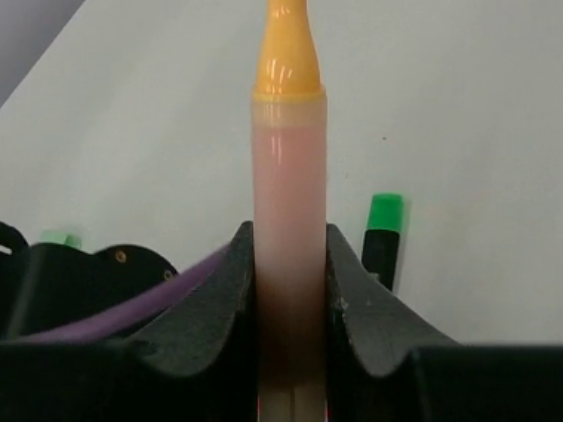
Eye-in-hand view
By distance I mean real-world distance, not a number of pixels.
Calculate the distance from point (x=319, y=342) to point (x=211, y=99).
52.2 cm.
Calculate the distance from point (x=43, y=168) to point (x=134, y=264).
50.5 cm.
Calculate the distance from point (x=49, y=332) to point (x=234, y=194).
35.6 cm.
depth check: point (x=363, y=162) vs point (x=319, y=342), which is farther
Point (x=363, y=162).
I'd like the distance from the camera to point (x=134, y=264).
21.9 cm.
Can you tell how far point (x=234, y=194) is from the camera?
53.9 cm.
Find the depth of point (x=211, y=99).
61.3 cm.
